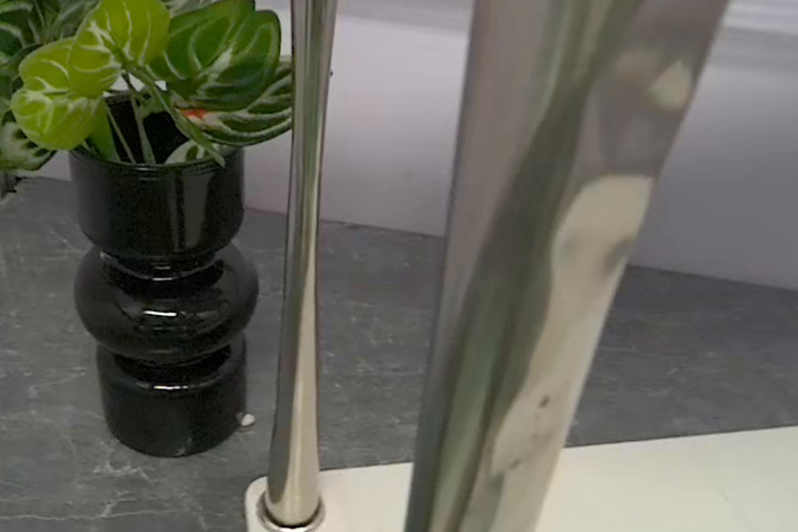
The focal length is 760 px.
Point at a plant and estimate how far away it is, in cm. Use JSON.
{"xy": [63, 82], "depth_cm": 24.8}
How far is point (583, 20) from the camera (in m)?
0.066
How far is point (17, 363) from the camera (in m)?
0.512
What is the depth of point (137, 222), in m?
0.369
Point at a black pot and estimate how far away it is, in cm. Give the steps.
Position in the image: (161, 279)
Endpoints: (77, 306), (256, 298)
Apparent span = √((256 − 77)² + (306 − 298)²) = 179 px
Physical span ≈ 9.8 cm
Distance = focal length × physical span ÷ apparent span = 760 × 9.8 ÷ 179 = 41.6 cm
